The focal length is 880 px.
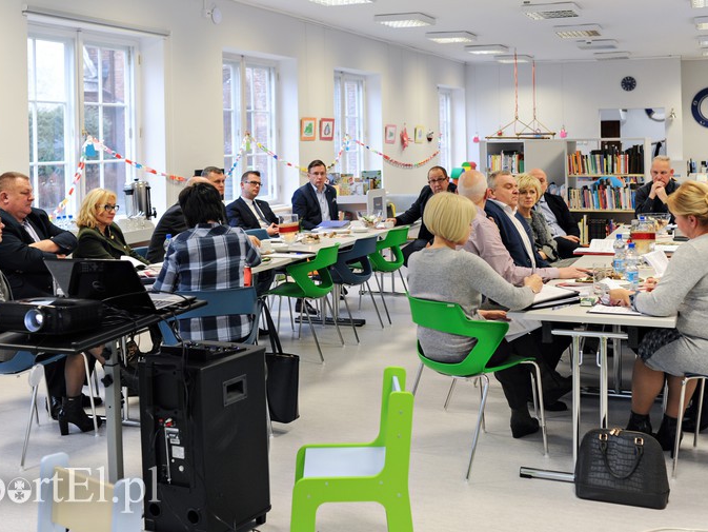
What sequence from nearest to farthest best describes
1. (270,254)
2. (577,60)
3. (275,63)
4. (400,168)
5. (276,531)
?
1. (276,531)
2. (270,254)
3. (275,63)
4. (400,168)
5. (577,60)

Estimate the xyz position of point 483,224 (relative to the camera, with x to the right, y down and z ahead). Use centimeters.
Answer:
(70, -22, 477)

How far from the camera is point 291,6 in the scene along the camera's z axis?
1017 centimetres

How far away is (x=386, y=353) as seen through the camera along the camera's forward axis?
6.58 meters

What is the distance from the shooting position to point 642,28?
42.0 feet

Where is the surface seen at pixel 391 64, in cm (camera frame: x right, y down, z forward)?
(59, -313, 1376)

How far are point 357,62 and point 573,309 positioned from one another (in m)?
9.32

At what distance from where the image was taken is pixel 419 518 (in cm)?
354

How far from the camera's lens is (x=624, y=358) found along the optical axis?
20.1 feet

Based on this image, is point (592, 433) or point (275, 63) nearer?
point (592, 433)

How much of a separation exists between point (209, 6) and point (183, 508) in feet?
23.1

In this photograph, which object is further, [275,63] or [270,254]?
[275,63]

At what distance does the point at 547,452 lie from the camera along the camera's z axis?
425 cm

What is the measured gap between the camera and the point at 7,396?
220 inches

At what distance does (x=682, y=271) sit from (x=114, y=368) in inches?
90.9

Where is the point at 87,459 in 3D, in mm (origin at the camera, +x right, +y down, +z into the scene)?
(-1300, 946, 4348)

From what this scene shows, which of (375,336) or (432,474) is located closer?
(432,474)

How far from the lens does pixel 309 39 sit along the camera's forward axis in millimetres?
11282

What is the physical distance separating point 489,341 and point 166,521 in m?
1.59

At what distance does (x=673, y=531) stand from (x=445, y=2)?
778 centimetres

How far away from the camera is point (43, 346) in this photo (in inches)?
96.3

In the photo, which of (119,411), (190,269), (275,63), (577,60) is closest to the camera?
(119,411)

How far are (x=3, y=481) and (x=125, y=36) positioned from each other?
536 cm
